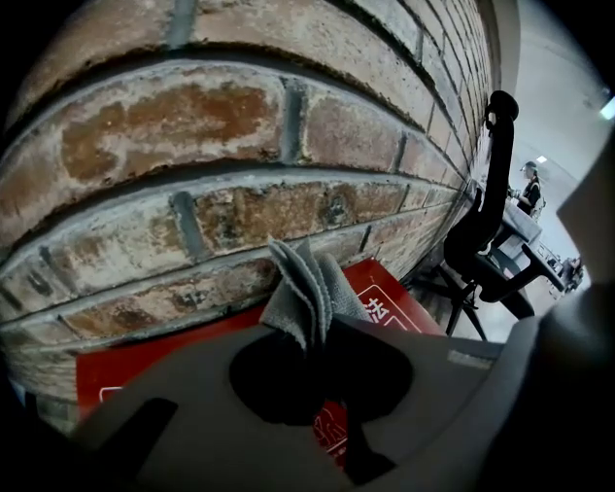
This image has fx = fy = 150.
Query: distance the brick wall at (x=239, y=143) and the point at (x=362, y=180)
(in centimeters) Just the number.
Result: 10.4
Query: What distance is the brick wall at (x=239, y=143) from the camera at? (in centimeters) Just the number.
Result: 6.1
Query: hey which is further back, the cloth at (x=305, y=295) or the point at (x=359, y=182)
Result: point at (x=359, y=182)
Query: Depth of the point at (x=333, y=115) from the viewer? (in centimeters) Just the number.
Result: 7.3
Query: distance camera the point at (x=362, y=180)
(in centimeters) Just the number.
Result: 12.2
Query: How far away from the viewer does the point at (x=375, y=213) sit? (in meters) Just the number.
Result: 0.168
